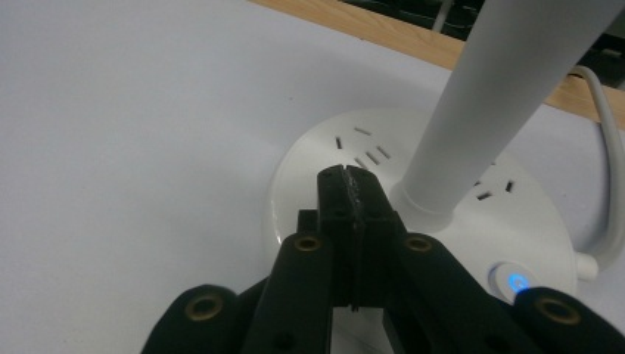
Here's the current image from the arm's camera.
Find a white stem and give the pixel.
column 500, row 89
